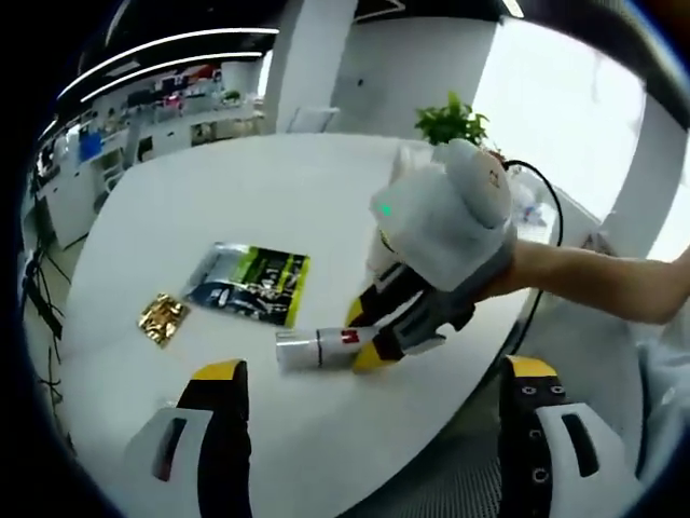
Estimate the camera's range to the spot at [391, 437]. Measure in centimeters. Estimated at 16.3 cm.
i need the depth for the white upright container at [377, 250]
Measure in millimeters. That's 265 mm.
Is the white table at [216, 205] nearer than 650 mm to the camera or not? yep
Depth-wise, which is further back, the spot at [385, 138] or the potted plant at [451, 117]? The spot at [385, 138], I'd say.
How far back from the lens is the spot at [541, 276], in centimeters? Around 14.3 cm.
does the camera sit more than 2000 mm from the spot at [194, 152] nope
